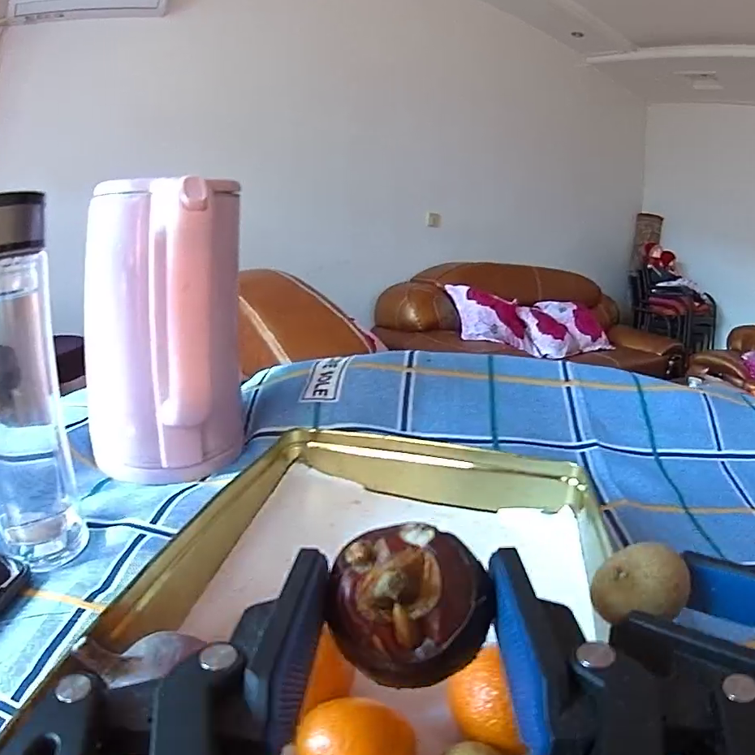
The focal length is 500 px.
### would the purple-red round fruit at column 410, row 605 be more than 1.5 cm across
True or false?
true

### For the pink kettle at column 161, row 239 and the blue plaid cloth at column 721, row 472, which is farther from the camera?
the blue plaid cloth

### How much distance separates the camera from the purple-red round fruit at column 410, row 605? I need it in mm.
102 mm

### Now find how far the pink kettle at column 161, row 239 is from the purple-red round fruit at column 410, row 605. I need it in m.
0.270 m

